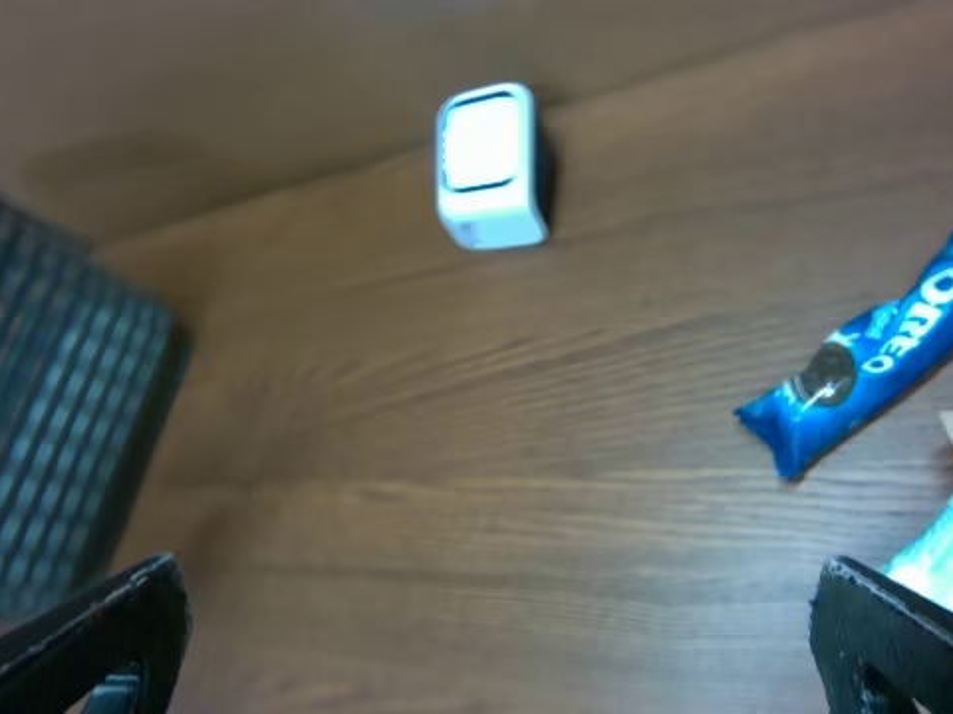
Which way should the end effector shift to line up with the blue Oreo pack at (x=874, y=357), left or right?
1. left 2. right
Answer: 2
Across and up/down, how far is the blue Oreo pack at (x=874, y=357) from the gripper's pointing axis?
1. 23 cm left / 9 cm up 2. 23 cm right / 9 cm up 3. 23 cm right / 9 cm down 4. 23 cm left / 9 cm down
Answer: 3
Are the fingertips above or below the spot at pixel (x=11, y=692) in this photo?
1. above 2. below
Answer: 1
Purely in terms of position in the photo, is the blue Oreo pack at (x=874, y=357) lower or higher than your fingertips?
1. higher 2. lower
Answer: 1
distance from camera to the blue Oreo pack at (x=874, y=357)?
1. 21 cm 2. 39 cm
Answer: 2
